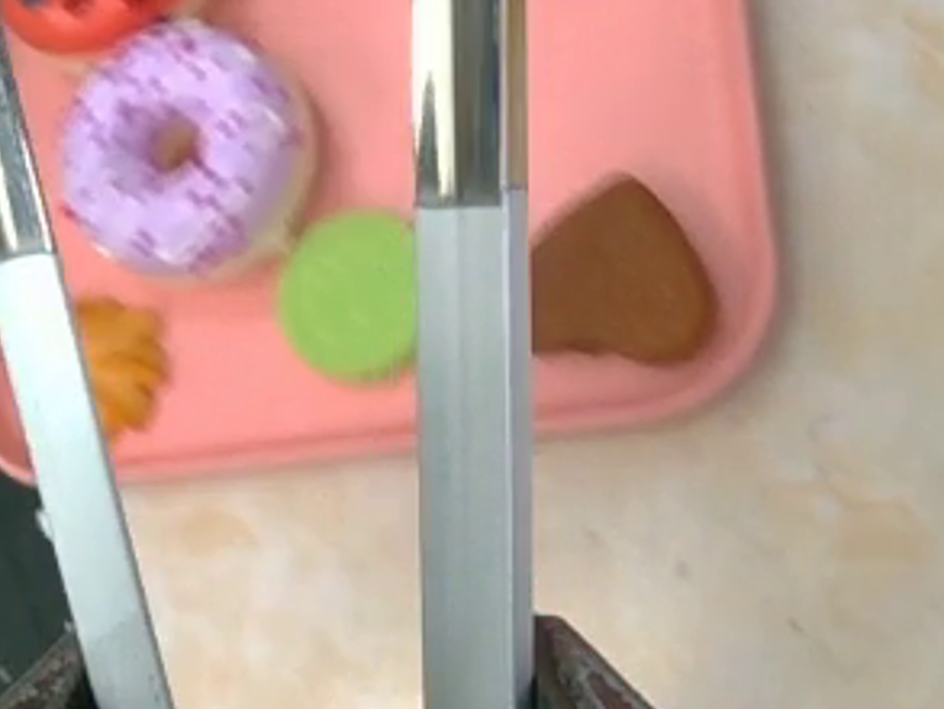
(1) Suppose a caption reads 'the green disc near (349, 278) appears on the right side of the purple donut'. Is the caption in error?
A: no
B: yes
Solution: A: no
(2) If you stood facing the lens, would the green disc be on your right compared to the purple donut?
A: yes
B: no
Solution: B: no
